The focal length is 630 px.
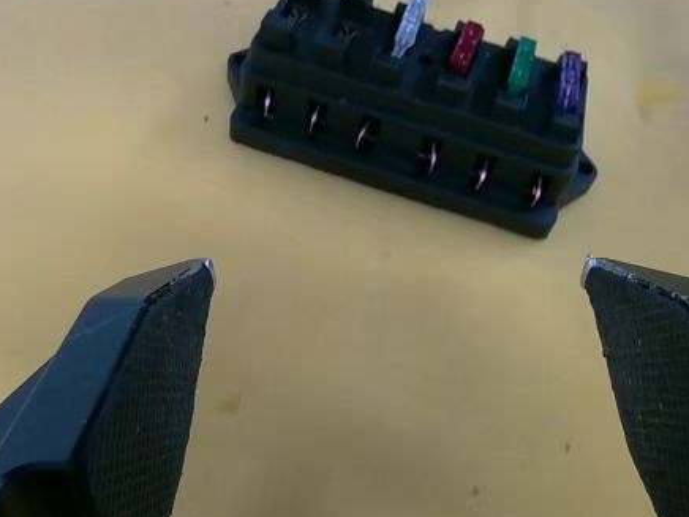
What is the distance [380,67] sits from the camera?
169 mm

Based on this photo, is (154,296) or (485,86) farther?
(485,86)

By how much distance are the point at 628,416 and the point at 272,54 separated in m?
0.127

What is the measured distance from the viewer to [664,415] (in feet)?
0.264

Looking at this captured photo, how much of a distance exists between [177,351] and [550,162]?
0.125 m

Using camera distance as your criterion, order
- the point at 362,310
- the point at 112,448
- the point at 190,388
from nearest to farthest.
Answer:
the point at 112,448 → the point at 190,388 → the point at 362,310

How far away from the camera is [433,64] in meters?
0.179

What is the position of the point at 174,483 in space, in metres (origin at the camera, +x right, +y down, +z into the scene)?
(-0.023, 0.030, 0.084)

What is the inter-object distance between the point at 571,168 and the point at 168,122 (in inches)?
4.72

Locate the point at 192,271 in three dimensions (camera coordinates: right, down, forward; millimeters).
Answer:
(-24, 2, 97)

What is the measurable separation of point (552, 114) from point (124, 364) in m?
0.141

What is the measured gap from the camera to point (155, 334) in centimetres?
7.6

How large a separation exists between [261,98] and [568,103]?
8.7 centimetres

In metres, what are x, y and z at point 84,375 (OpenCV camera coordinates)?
(-0.027, 0.012, 0.065)

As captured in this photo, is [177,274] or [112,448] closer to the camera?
[112,448]

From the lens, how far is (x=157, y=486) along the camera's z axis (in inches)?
3.02

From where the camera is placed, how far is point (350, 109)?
0.174m

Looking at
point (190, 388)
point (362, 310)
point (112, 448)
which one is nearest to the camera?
point (112, 448)

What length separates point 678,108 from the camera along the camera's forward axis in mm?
238

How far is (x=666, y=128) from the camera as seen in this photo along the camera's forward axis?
0.230 m

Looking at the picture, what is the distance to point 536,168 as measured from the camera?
17.3 centimetres

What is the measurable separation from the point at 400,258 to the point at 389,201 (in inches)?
0.81

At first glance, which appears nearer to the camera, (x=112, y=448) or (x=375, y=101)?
(x=112, y=448)
